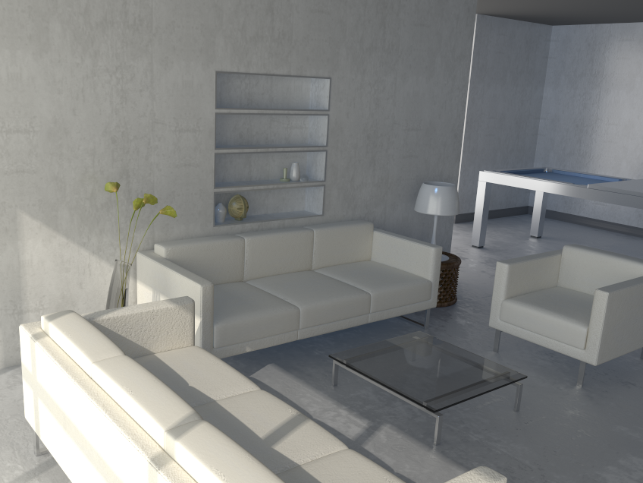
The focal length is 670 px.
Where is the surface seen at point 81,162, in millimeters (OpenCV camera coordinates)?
(-1353, -442, 3767)

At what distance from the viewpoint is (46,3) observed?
3484mm

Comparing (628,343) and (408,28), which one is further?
(408,28)

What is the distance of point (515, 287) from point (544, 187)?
8.39 ft

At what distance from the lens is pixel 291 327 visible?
3.89 m

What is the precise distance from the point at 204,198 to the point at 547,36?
640cm

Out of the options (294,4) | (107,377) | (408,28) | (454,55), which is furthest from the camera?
(454,55)

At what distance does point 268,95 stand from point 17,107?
1.76m

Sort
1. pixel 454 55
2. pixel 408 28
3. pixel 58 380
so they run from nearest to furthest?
pixel 58 380
pixel 408 28
pixel 454 55

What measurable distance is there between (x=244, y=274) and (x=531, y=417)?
1.94m

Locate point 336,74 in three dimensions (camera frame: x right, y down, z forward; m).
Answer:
(0.10, -1.18, 4.79)

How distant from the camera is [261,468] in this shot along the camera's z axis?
5.68 feet

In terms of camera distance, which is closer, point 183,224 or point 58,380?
point 58,380

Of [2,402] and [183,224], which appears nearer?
[2,402]

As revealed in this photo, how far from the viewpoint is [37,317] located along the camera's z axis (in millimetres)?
3785

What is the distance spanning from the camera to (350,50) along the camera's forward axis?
190 inches

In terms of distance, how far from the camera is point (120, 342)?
9.88ft

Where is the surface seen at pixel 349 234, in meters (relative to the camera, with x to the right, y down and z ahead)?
(0.20, -0.05, 4.85)

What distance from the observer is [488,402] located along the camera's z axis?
3664mm

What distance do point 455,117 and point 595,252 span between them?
71.0 inches

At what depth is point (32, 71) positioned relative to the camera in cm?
351

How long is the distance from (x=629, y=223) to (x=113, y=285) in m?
6.93

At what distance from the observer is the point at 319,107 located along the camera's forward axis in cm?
487
